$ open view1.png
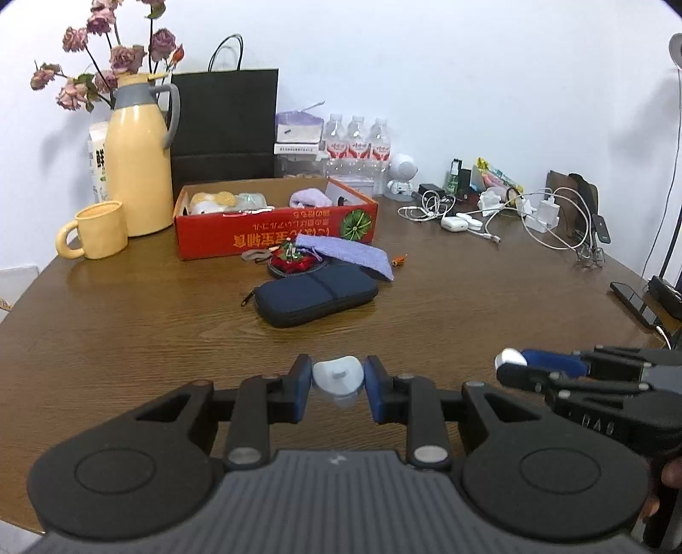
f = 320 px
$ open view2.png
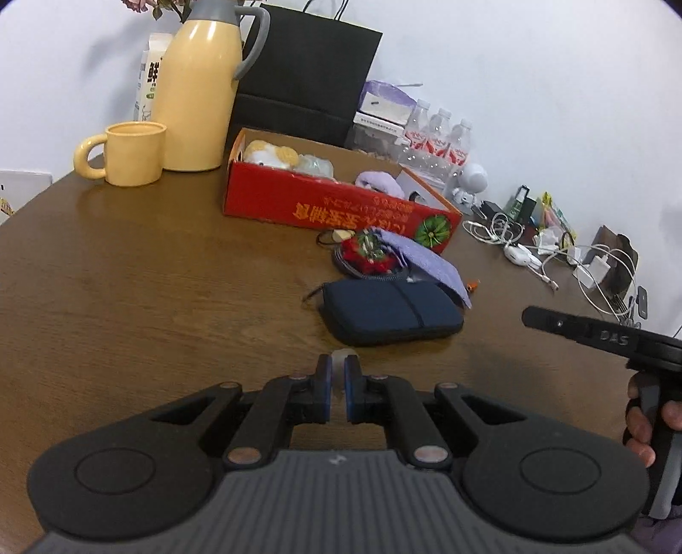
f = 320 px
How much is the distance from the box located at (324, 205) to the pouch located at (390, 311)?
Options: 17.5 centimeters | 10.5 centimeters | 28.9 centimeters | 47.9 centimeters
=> 17.5 centimeters
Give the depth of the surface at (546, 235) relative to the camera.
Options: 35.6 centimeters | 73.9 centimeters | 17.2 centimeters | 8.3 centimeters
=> 73.9 centimeters
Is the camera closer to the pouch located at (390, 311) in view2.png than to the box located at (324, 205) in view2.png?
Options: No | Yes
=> Yes
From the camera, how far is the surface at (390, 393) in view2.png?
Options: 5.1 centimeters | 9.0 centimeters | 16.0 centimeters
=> 9.0 centimeters
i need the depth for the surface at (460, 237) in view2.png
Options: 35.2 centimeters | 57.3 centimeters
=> 57.3 centimeters
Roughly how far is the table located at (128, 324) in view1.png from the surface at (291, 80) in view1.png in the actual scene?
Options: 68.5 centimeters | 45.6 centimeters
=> 68.5 centimeters
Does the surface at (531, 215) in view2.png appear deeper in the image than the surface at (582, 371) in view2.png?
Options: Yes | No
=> Yes
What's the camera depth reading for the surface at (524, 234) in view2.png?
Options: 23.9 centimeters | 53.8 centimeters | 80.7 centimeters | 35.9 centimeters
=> 80.7 centimeters
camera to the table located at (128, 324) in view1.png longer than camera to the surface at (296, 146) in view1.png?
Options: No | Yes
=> No
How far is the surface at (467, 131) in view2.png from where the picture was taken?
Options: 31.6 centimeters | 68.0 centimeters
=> 68.0 centimeters
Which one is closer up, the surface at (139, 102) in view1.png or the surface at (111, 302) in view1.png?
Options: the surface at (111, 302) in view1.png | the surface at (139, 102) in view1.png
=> the surface at (111, 302) in view1.png
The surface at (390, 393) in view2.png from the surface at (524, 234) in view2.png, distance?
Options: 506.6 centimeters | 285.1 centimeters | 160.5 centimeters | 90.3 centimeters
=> 90.3 centimeters
